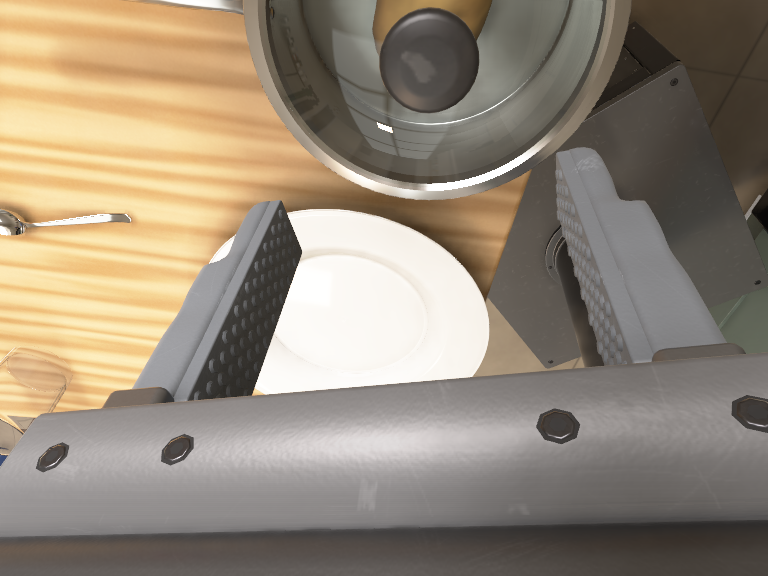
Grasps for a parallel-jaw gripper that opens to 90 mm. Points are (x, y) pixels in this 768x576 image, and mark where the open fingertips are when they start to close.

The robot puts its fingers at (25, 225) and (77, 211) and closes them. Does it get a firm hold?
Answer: No

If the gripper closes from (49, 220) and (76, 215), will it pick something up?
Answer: No

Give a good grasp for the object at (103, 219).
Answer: [[56, 203], [68, 231]]

